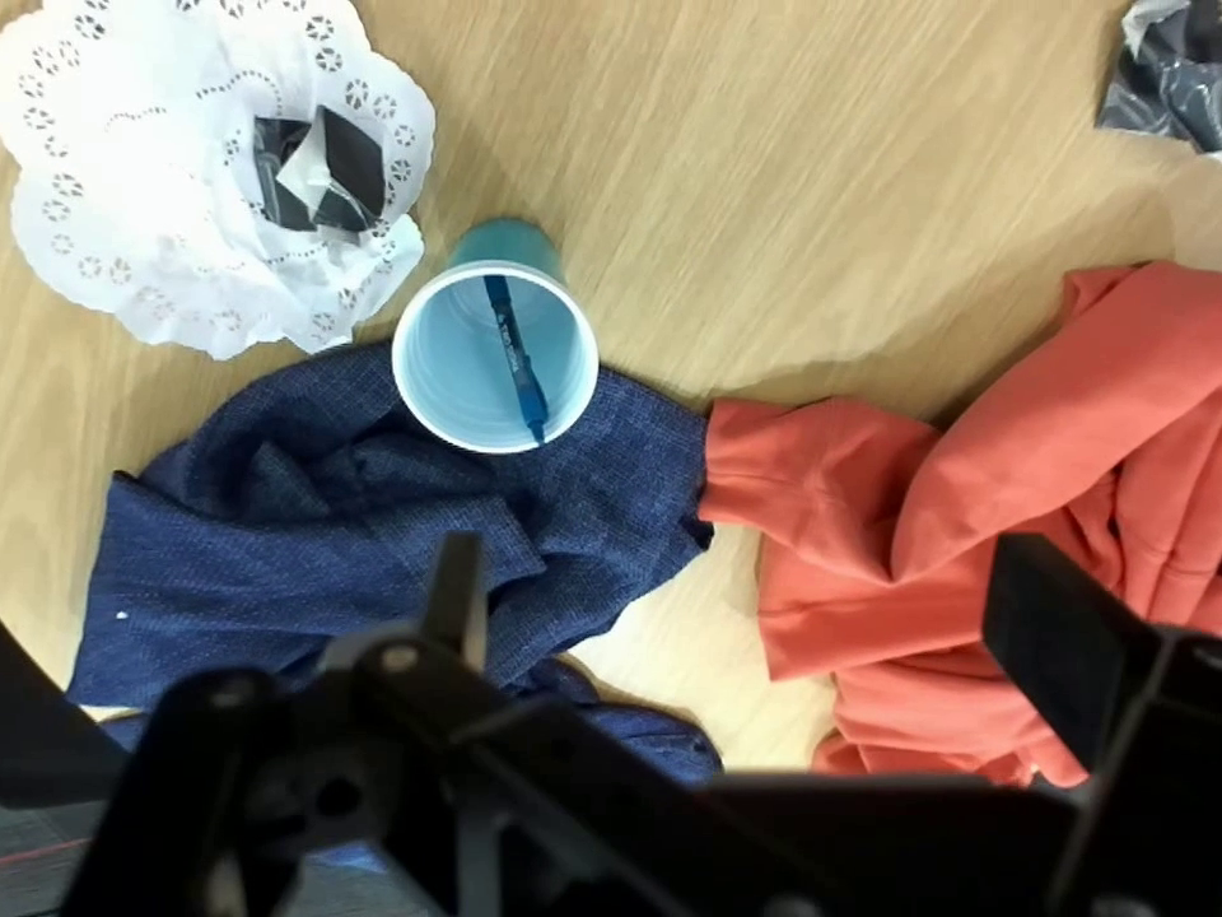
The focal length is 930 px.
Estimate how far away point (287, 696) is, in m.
0.113
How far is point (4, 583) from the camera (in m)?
0.655
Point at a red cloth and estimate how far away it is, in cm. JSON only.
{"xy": [971, 487], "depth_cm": 55.1}
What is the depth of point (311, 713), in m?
0.112
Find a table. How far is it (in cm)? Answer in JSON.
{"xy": [791, 166], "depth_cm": 52.1}
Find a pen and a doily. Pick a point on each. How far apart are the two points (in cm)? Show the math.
Pen: at (514, 349), depth: about 47.7 cm
Doily: at (116, 166), depth: about 49.3 cm
Difference in the image plane: about 23.3 cm
Depth difference = 49.3 - 47.7 = 1.6 cm
Total distance = sqrt(difference in the image plane^2 + depth difference^2) = sqrt(23.3^2 + 1.6^2) = 23.4 cm
